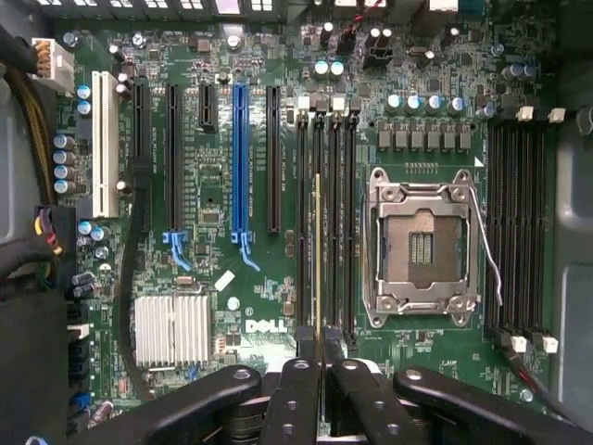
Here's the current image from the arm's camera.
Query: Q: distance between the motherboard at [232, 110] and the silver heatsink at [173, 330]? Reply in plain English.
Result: It comes to 143 millimetres.
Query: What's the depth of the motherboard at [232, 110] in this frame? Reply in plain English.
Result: Depth: 230 millimetres.
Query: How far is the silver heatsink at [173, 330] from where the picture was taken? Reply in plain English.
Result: Looks like 227 millimetres.
